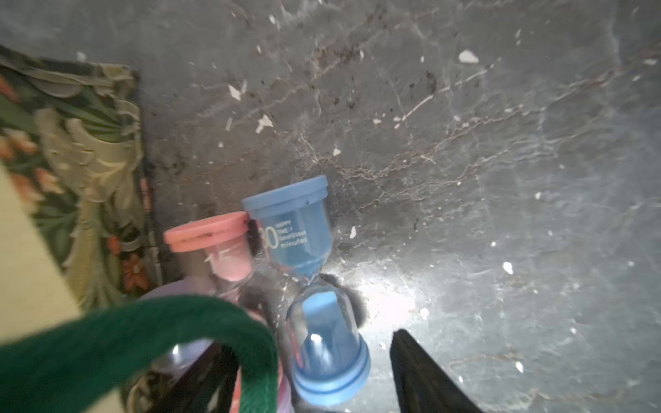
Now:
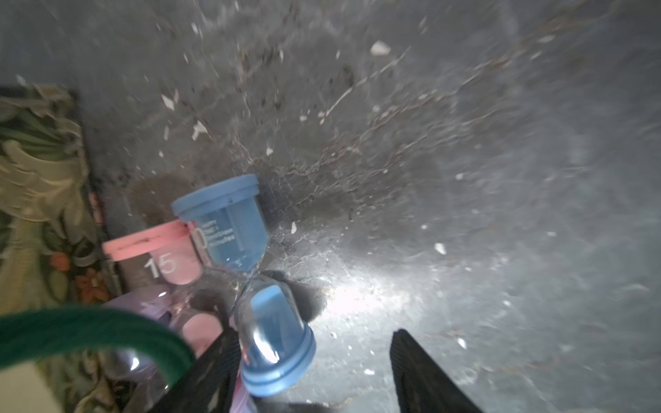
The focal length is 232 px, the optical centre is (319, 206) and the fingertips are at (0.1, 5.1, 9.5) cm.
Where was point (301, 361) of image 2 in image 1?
[358, 377]
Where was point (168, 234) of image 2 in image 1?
[230, 230]
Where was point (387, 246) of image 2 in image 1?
[451, 261]
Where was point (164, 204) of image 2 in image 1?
[218, 196]
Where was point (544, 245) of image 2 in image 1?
[621, 274]
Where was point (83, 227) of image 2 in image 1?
[131, 211]
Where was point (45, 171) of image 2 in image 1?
[101, 152]
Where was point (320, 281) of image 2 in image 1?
[375, 290]
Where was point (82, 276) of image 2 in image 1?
[126, 261]
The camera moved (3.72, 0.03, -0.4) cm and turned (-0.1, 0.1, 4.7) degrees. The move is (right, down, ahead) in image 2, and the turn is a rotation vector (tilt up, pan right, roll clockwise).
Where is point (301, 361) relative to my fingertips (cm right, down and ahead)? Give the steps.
Same point in image 1: (358, 377)
Lens distortion: small
Without the rotation = (358, 377) rotated by (0.1, -0.1, -4.7) degrees = (371, 373)
Shift in x = 371 − 301 = 70 px
Pixels from centre = 371 − 319 = 52 px
Depth = (focal length × move right − pixels from centre × move ahead) ÷ shift = (232 × 3.72 − 52 × (-0.4)) ÷ 70 = (863.04 − (-20.8)) ÷ 70 = 883.84 ÷ 70 = 12.6 cm
Right of the camera ≈ -1.0 cm
Down from the camera ≈ 7.9 cm
Offset = (right, down, depth) − fingertips = (-1.0, 7.9, 12.6) − (0.1, 5.1, 9.5) = (-1.1, 2.8, 3.1) cm
Would closing now pinch that exact spot? no
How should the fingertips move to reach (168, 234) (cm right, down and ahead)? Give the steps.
Same point in image 1: (230, 230)
Lens distortion: small
Without the rotation = (230, 230) rotated by (0.1, -0.1, -4.7) degrees = (232, 237)
Shift in x = 232 − 168 = 64 px
Pixels from centre = 232 − 319 = -87 px
Depth = (focal length × move right − pixels from centre × move ahead) ÷ shift = (232 × 3.72 − (-87) × (-0.4)) ÷ 64 = (863.04 − 34.8) ÷ 64 = 828.24 ÷ 64 = 12.9 cm
Right of the camera ≈ -8.4 cm
Down from the camera ≈ 1.4 cm
Offset = (right, down, depth) − fingertips = (-8.4, 1.4, 12.9) − (0.1, 5.1, 9.5) = (-8.5, -3.7, 3.4) cm
Would closing now pinch that exact spot? no
